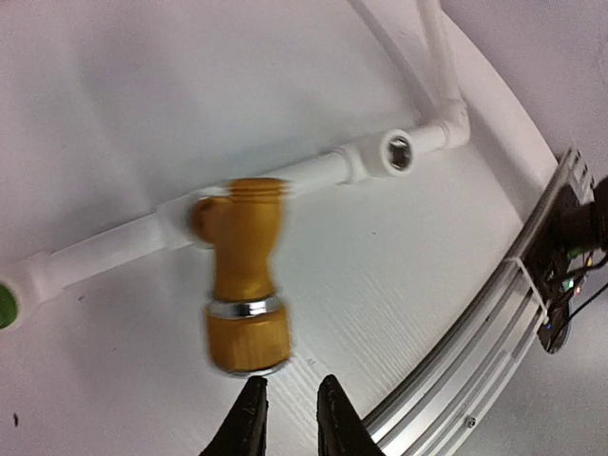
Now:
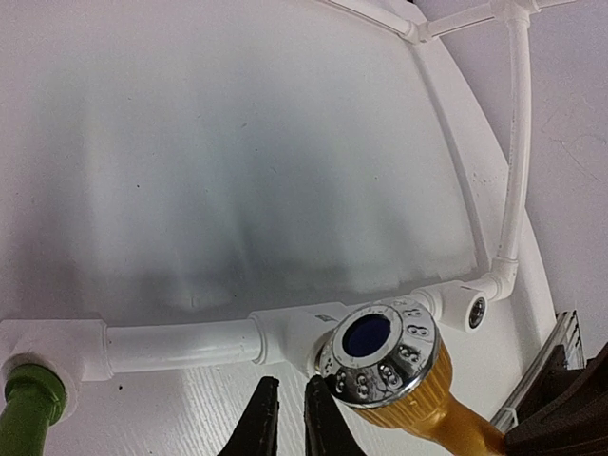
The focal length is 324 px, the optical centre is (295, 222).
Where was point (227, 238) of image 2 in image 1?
[135, 161]
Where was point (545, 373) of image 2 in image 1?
[552, 216]
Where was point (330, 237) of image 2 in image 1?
[229, 130]
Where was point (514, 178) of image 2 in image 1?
[424, 18]
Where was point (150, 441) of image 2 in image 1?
[110, 345]
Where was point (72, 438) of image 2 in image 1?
[55, 359]
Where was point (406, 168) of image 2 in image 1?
[307, 49]
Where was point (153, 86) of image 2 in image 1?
[59, 78]
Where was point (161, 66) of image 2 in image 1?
[62, 61]
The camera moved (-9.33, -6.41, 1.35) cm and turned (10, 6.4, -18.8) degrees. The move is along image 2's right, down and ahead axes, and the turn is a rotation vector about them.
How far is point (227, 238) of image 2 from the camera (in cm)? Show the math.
In image 1: (135, 161)
Lens distortion: too large to triangulate
Estimated depth ≈ 21.8 cm
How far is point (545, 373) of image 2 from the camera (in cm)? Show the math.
In image 1: (552, 216)
Lens distortion: too large to triangulate
Estimated depth ≈ 34.2 cm
